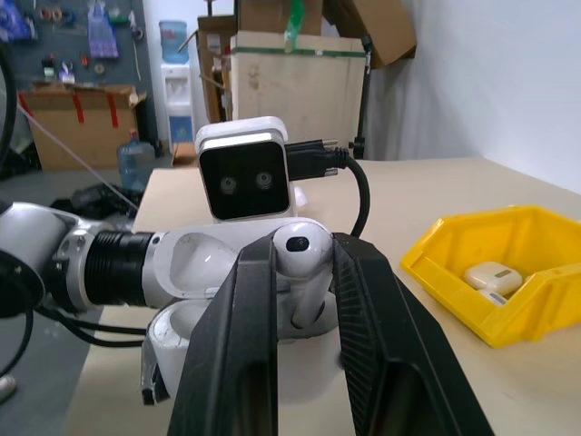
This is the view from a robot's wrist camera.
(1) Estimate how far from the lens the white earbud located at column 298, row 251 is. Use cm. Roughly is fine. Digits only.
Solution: 10
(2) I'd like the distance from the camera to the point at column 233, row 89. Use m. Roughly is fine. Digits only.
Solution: 1.04
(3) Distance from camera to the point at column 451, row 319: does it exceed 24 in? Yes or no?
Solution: no
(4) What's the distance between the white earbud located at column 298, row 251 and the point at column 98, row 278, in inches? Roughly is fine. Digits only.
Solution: 7
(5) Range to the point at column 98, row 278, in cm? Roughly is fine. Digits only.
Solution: 23
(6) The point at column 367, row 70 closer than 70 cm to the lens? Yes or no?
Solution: no
